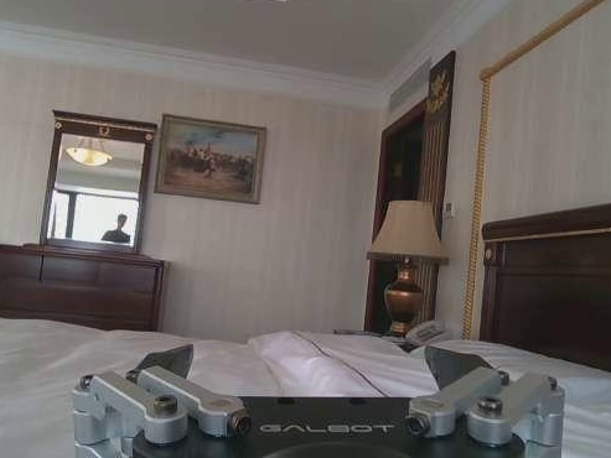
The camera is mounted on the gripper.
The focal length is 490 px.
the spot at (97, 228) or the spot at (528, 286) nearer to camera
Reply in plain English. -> The spot at (528, 286) sits closer.
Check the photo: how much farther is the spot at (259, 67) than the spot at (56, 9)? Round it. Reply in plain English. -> It's 0.6 m farther away.
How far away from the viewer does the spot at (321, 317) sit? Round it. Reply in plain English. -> I'd say 3.8 m.
